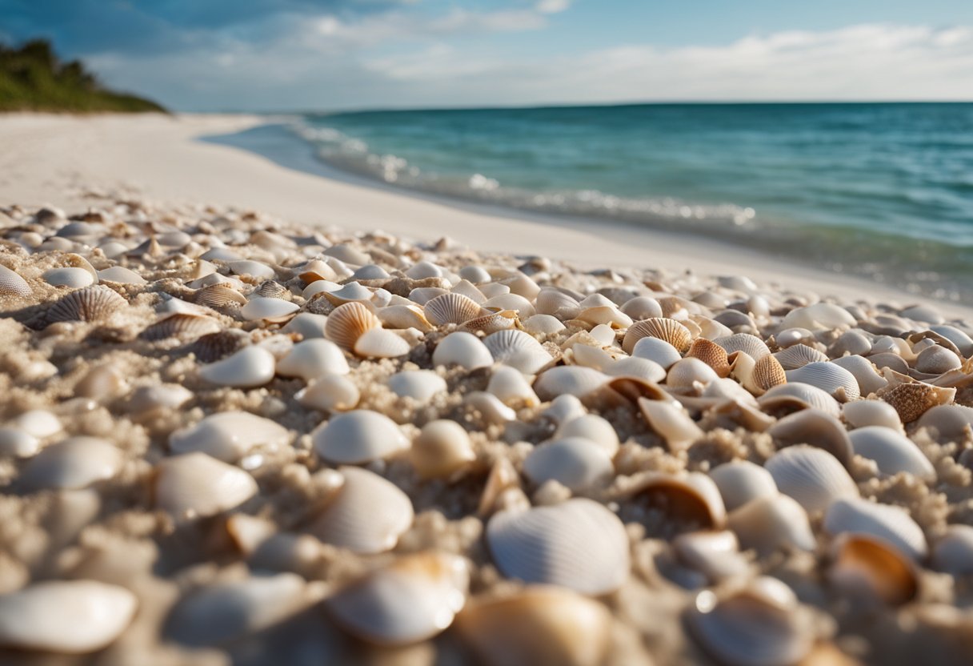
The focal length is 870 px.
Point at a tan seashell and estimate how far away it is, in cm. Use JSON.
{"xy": [658, 332], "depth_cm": 45.7}
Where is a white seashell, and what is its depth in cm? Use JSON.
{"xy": [403, 599], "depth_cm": 23.3}
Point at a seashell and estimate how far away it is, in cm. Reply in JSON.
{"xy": [238, 608], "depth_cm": 23.3}
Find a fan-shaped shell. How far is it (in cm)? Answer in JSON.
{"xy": [562, 546], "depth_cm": 25.6}
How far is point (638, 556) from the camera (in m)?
0.265
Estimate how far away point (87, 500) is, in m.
0.269
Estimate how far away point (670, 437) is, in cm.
33.5
